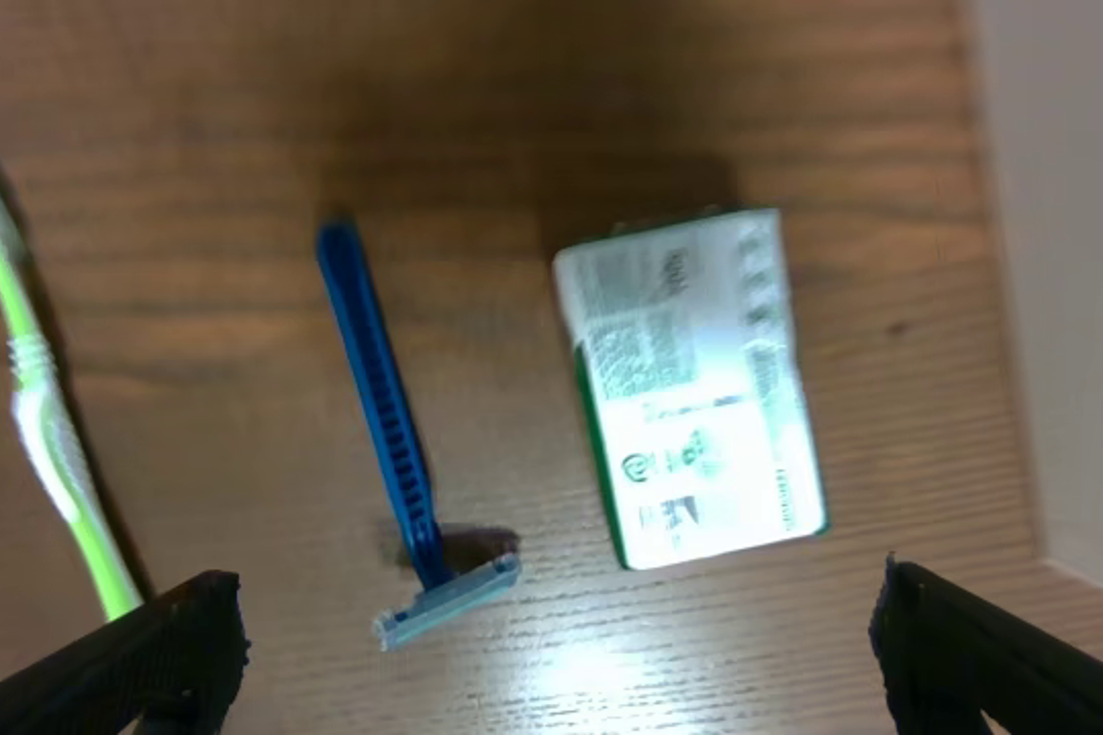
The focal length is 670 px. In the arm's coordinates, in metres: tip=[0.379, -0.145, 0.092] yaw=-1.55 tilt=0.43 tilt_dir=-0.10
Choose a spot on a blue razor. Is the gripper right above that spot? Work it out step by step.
Blue razor: at (452, 593)
Spot straight below the gripper: (524, 475)
Gap right in the picture ≈ -0.020 m
Gap up in the picture ≈ -0.030 m
Picture right, in the arm's axes = (cos(yaw), sin(yaw)) = (cos(-1.55), sin(-1.55)) = (0.021, -1.000)
Picture up, in the arm's axes = (-sin(yaw), cos(yaw)) = (1.000, 0.021)
Move = gap right × picture right + gap up × picture up = -0.020 × (0.021, -1.000) + (-0.030) × (1.000, 0.021) = (-0.030, 0.019) m
New position = tip + move = (0.379, -0.145) + (-0.030, 0.019) = (0.349, -0.126) m
Length of the move = √((-0.030)² + 0.019²) = 0.036 m
Lined up (within 0.02 m)? 0.036 ≥ 0.02, so no
